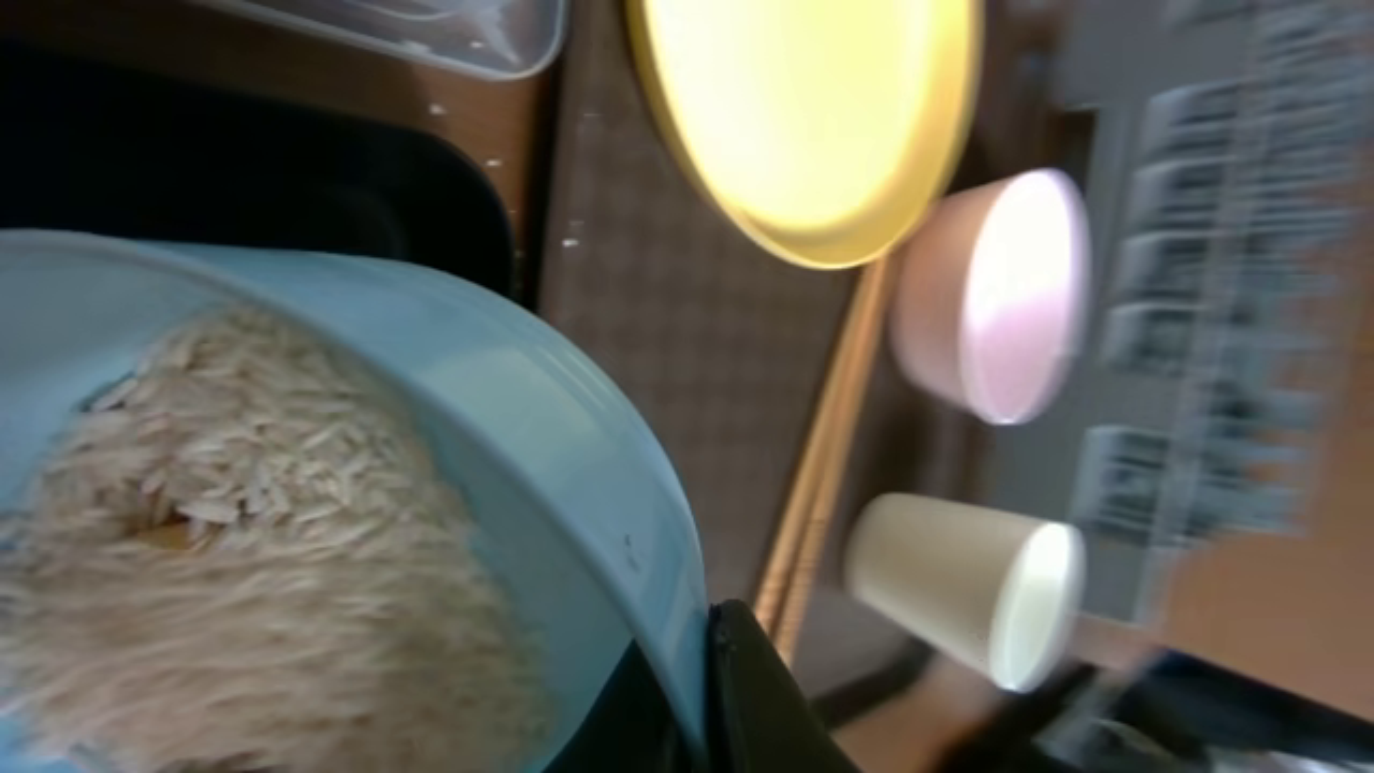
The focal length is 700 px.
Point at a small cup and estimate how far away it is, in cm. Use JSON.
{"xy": [990, 297], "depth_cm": 38.0}
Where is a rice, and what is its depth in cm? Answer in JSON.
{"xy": [303, 647], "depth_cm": 10.4}
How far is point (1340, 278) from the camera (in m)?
0.339
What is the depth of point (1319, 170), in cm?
34.1
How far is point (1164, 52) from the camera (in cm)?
38.1
